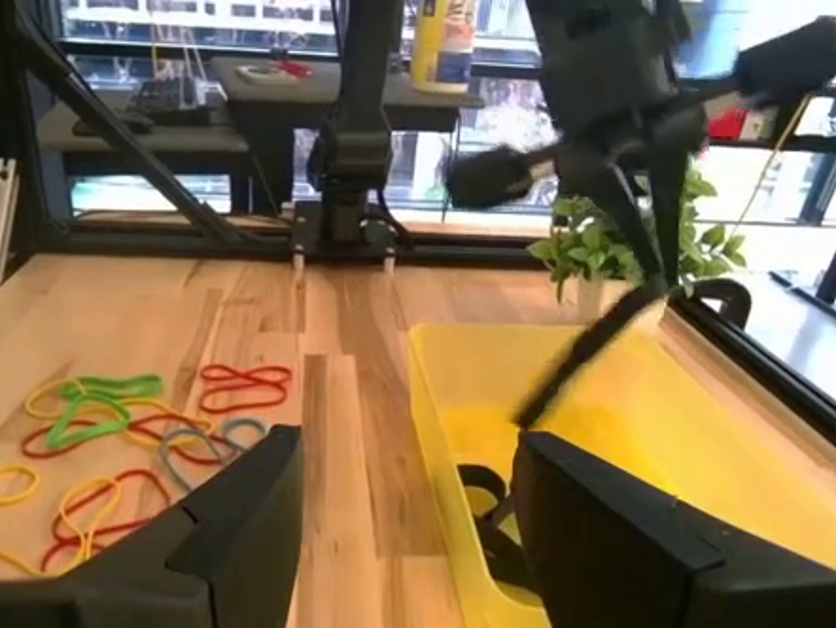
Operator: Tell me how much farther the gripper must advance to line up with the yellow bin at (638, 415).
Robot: 32.3 cm
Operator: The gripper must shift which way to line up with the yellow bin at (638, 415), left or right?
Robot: right
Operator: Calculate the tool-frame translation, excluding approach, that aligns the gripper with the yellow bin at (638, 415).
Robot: right by 20.5 cm, then down by 16.1 cm
